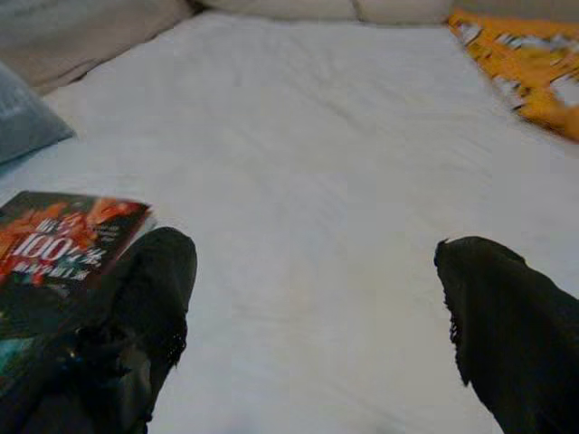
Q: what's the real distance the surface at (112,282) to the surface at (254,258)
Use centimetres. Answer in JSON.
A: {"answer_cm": 26.0}
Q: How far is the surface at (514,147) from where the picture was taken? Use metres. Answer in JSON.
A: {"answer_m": 0.501}
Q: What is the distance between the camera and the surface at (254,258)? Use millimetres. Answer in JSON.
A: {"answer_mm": 329}
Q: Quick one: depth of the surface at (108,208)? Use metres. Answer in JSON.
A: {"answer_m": 0.342}
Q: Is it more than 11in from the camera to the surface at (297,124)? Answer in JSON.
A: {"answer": true}
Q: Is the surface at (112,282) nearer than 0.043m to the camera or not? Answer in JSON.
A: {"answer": false}
